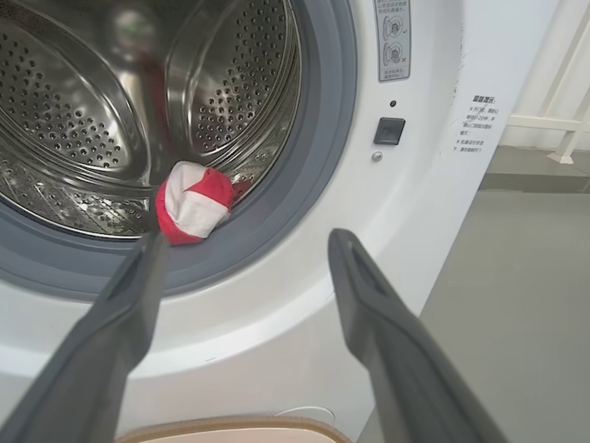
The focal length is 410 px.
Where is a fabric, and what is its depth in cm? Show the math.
Location: (196, 192)
Edge pixels: (180, 244), (205, 167)
Apparent size = √((205 - 180)² + (244 - 167)²) = 81 px
True size ≈ 7.9 cm
Depth = focal length × true size / apparent size = 410 × 7.9 / 81 = 40.0 cm
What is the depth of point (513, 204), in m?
1.412
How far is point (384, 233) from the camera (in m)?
0.340
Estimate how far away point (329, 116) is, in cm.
30.2
